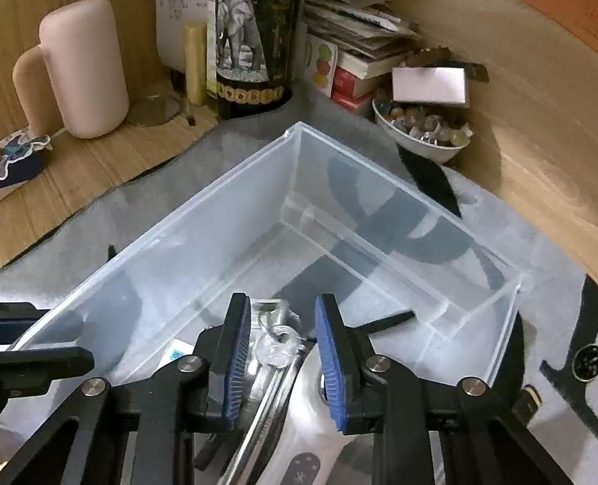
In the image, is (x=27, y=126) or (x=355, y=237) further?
(x=27, y=126)

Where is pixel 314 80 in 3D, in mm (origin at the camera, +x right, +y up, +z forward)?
(18, 163, 288)

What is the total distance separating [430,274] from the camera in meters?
0.190

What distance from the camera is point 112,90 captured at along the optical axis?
10.31 inches

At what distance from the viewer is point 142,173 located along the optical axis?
0.865ft

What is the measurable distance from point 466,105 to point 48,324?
0.339 m

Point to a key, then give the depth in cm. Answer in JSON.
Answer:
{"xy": [276, 351], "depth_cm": 15.8}

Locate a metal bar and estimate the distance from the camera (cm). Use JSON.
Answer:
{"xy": [252, 441], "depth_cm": 13.3}

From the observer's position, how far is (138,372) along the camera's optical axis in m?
0.157

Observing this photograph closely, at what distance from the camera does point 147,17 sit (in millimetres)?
277

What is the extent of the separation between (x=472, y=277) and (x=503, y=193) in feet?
0.734

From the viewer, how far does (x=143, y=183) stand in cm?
24.4

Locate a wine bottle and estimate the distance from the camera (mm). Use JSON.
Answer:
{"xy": [255, 16], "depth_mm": 193}

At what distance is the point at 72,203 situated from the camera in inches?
9.14

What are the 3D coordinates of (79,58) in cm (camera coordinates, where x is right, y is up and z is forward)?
(-20.6, 17.3, 20.6)

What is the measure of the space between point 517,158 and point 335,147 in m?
0.256

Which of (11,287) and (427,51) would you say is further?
(427,51)

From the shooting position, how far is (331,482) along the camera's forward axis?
0.136 m

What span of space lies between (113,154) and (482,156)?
409 mm

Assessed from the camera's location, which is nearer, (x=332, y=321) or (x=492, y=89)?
(x=332, y=321)

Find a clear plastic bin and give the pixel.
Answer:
(206, 205)
